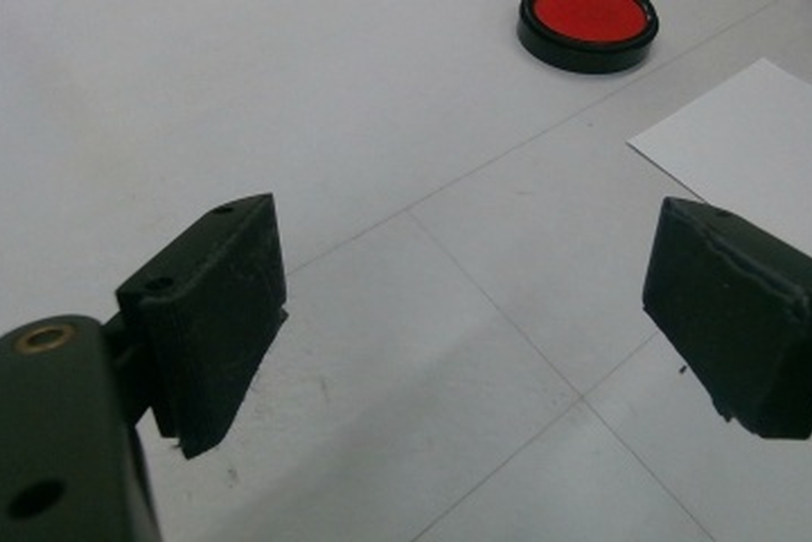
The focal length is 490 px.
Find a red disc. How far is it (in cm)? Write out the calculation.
Location: (589, 28)
Edge pixels: (542, 21), (646, 21)
Apparent size = 646 - 542 = 104 px
Actual size ≈ 5.1 cm
Depth = focal length × actual size / apparent size = 490 × 5.1 / 104 = 24.0 cm
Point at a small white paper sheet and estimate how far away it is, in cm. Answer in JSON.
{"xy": [792, 159], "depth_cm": 20.4}
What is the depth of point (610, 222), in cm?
18.3
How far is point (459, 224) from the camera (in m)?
0.18
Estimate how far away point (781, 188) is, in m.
0.19
